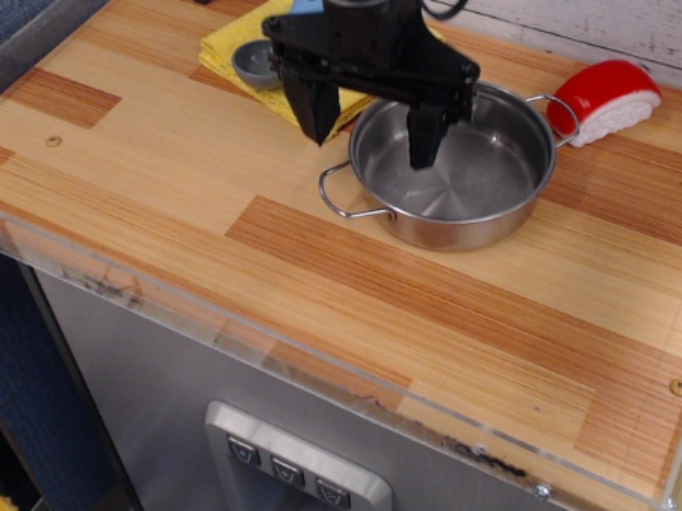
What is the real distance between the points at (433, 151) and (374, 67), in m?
0.05
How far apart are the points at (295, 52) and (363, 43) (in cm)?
4.6
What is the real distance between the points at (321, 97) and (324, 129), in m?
0.02
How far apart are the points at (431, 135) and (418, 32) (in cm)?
4.7
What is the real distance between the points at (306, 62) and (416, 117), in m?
0.06
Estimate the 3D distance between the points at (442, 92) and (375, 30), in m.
0.04
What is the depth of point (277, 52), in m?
0.43
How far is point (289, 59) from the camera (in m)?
0.43
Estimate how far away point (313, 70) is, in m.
0.43
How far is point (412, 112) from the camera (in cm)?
41.0
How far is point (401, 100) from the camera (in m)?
0.42
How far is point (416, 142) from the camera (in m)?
0.43
